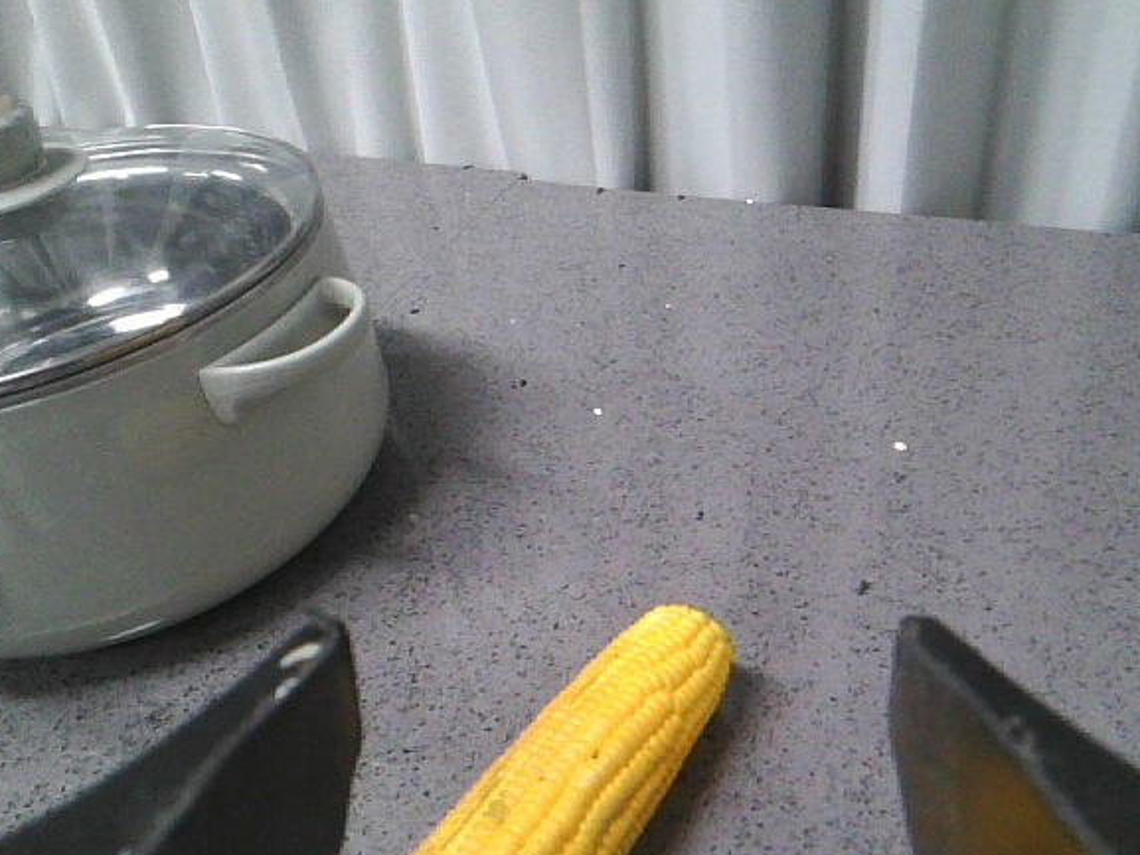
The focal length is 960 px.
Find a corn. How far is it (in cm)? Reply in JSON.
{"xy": [532, 844], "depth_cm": 27.2}
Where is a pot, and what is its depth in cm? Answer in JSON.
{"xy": [186, 376], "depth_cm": 34.5}
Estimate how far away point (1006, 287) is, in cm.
56.2
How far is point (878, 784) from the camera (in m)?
0.328
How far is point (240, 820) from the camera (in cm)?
8.4
